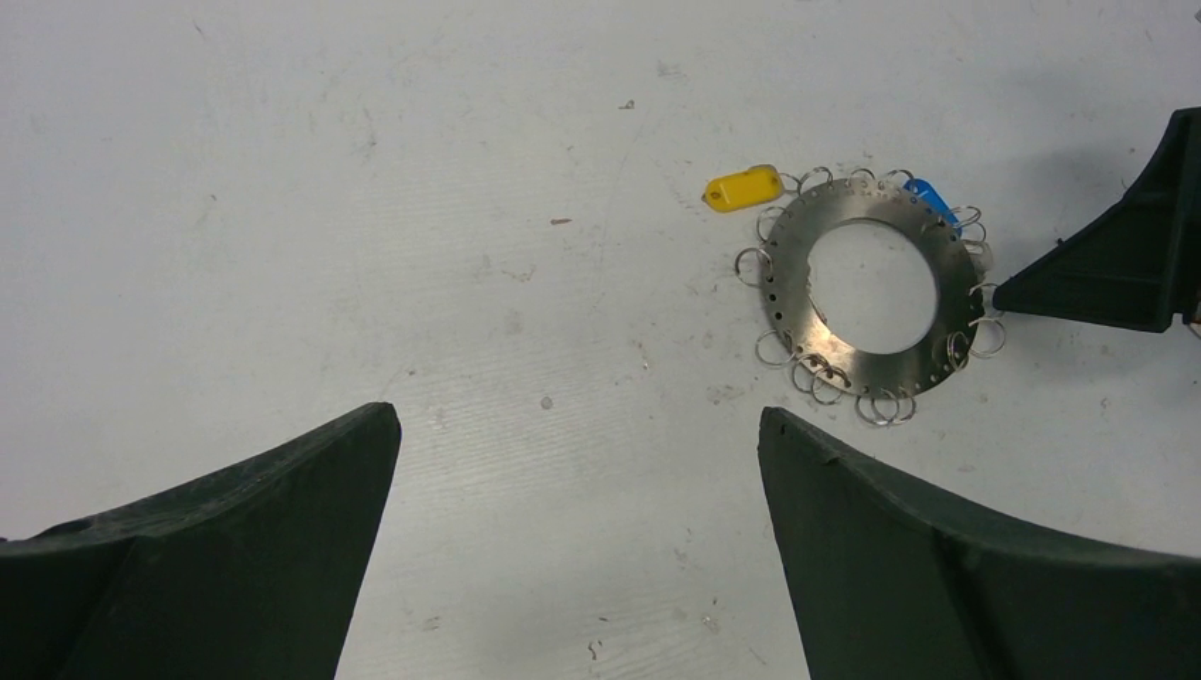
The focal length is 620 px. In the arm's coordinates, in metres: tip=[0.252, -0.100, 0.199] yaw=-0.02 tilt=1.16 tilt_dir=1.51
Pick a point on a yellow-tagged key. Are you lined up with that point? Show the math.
Yellow-tagged key: pixel (744, 187)
Where the gripper would land if lowered straight down: (556, 472)
Error right in the picture: about 0.112 m
Error up in the picture: about 0.175 m
Picture right, in the arm's axes = (cos(yaw), sin(yaw)) = (cos(-0.02), sin(-0.02)) = (1.000, -0.020)
Picture up, in the arm's axes = (-sin(yaw), cos(yaw)) = (0.020, 1.000)
Move = error right * picture right + error up * picture up = 0.112 * (1.000, -0.020) + 0.175 * (0.020, 1.000) = (0.116, 0.173) m
Goal = tip + move = (0.252, -0.100) + (0.116, 0.173) = (0.368, 0.073) m
Length of the move = sqrt(0.116^2 + 0.173^2) = 0.208 m
Lined up (within 0.02 m)? 0.208 >= 0.02, so no
